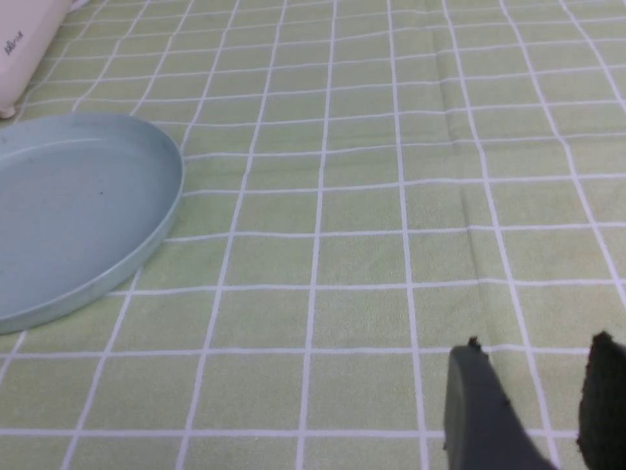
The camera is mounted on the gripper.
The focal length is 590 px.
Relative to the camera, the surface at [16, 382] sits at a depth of 0.27 meters.
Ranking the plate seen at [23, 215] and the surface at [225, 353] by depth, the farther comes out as the plate seen at [23, 215].
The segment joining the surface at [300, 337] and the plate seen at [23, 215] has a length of 0.20 meters.
